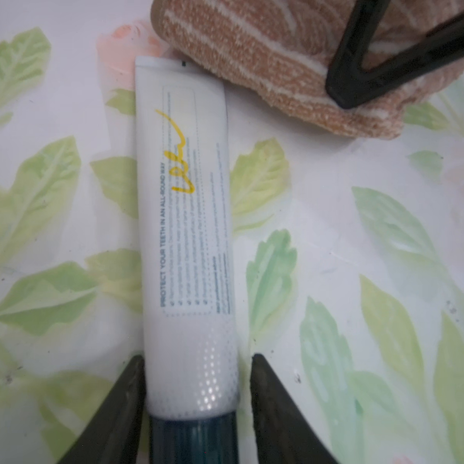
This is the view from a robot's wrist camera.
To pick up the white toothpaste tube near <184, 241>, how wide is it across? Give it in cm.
3.5 cm.
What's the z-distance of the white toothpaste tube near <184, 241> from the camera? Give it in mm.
96 mm.
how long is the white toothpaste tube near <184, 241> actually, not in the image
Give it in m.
0.144 m.
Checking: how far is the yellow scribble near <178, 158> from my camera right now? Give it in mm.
110 mm.
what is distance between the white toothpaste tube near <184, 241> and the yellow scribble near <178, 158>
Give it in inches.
1.4 in.
